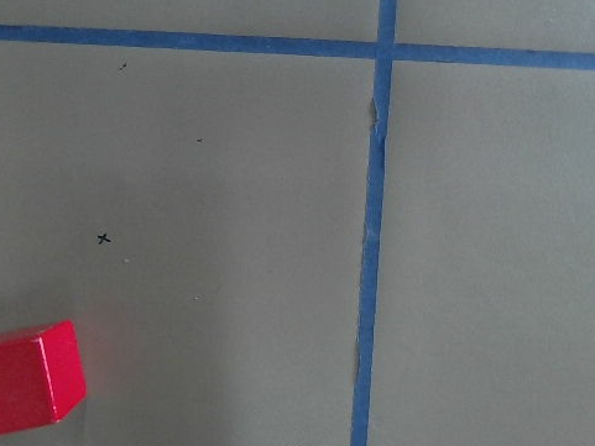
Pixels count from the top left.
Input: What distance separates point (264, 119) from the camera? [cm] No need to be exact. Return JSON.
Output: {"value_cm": 35}
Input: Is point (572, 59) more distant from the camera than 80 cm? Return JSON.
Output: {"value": false}
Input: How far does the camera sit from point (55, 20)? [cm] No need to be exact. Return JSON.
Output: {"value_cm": 34}
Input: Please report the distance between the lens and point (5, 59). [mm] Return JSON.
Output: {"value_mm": 343}
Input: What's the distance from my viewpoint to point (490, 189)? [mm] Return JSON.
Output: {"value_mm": 356}
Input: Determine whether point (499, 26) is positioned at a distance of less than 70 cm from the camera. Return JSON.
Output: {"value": true}
